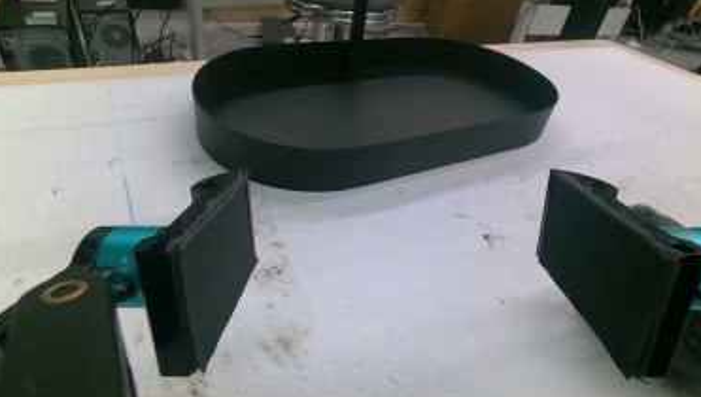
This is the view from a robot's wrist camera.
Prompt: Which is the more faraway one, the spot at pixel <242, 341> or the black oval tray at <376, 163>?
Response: black oval tray at <376, 163>

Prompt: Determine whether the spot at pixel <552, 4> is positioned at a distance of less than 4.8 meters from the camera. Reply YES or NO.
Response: YES

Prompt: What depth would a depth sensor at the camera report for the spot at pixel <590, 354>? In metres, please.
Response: 0.179

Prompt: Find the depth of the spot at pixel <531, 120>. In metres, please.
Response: 0.299

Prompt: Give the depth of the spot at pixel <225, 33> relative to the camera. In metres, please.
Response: 2.203

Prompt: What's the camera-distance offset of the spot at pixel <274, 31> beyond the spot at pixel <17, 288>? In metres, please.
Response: 2.045

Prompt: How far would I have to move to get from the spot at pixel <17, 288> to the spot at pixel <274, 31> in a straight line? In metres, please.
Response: 2.270

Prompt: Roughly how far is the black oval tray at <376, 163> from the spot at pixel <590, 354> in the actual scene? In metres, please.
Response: 0.143

